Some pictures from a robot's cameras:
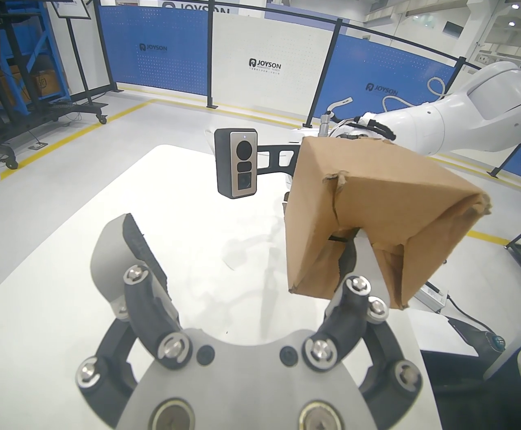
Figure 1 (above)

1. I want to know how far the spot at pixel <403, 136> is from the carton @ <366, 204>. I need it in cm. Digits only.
23.1
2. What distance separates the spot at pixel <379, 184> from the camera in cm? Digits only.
9.3
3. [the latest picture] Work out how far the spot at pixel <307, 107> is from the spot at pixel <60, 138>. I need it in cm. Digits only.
274.5
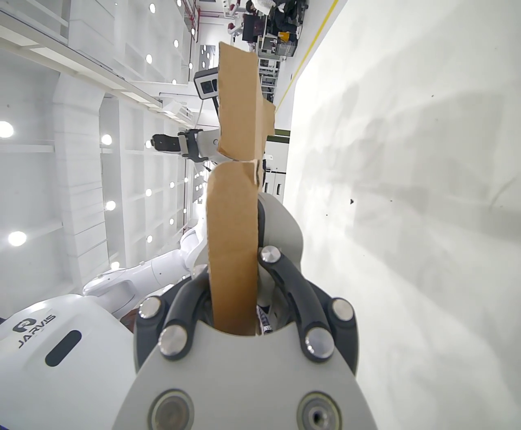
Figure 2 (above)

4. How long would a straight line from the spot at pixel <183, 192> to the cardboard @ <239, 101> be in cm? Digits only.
756.3
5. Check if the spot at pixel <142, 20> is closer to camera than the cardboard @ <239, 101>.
No.
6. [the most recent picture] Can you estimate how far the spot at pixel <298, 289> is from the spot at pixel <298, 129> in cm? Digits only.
57.8
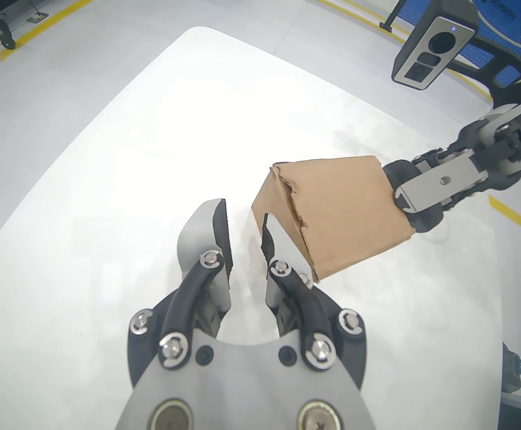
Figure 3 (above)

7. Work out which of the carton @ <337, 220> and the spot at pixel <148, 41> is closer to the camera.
carton @ <337, 220>
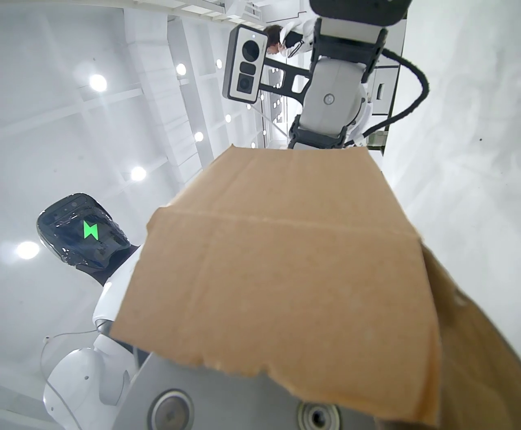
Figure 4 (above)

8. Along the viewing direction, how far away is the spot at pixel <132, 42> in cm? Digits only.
363.0
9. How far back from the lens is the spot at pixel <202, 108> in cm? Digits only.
475.5
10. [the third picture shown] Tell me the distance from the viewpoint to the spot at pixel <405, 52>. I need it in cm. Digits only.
14.8
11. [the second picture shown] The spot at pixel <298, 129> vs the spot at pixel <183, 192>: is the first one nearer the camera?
Yes.
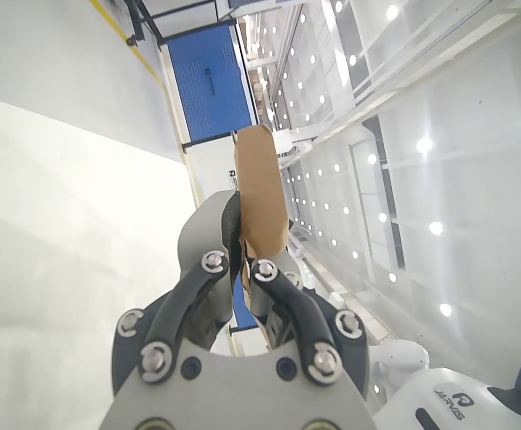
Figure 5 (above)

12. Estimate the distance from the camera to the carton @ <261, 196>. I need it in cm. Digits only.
12.6
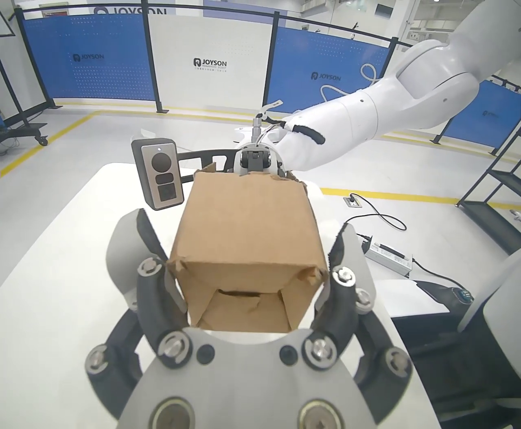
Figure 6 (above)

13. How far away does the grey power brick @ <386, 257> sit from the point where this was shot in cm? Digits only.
109.8
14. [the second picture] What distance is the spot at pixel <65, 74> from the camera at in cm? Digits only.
329.9
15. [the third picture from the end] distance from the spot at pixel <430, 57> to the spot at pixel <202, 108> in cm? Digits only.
521.4
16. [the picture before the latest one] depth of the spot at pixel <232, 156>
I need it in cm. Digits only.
317.0
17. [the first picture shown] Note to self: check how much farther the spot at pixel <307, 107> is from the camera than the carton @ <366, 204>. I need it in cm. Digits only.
244.8
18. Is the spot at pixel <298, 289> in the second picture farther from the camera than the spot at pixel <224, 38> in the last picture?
No.
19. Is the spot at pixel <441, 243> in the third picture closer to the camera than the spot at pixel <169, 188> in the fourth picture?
Yes.
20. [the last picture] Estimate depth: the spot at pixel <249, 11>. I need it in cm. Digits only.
195.8
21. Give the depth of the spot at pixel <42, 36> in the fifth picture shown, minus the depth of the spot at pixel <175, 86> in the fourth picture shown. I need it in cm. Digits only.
-350.2
